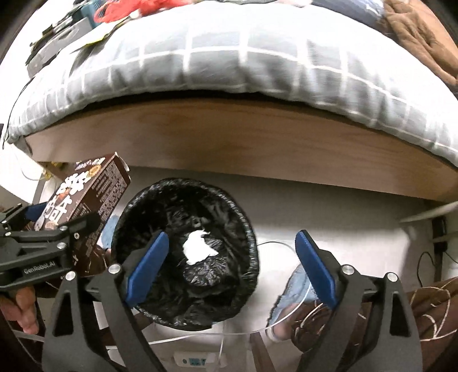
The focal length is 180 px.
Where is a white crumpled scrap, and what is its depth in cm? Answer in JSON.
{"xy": [199, 246], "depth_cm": 43.2}
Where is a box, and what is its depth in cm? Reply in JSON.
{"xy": [86, 195], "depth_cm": 11.8}
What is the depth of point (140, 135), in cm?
24.5
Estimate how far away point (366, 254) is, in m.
0.47
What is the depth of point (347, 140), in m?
0.20
